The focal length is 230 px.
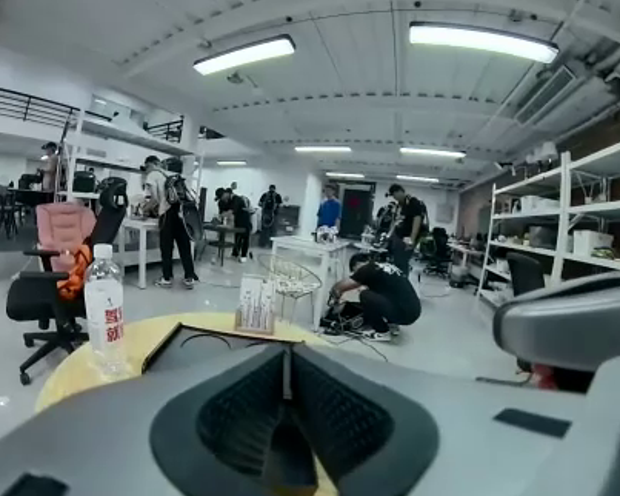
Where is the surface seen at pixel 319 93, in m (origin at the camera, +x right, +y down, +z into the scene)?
(0.177, -2.367, 3.137)

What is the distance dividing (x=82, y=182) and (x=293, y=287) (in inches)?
101.49

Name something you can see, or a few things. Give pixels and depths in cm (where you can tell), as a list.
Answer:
- clear water bottle (105, 310)
- card stand (257, 304): 58.9 cm

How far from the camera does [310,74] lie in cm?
265.5

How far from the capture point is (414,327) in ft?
8.188

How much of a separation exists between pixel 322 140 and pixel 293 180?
1162 millimetres

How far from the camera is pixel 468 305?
3.392 metres

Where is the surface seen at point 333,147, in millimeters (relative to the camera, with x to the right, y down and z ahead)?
(508, -2111, 4615)

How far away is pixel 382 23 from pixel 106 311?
109.72 inches

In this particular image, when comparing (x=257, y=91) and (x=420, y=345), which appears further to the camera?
(x=257, y=91)

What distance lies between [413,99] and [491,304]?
3601 millimetres

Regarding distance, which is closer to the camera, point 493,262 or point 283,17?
point 283,17

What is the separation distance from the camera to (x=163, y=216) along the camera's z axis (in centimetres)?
239.5

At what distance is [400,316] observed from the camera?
2031 millimetres

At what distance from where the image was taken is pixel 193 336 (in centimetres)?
38.6

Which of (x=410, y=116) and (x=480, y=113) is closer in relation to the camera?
(x=480, y=113)

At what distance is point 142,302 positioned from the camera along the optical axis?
1978 mm

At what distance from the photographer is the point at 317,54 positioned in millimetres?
2212
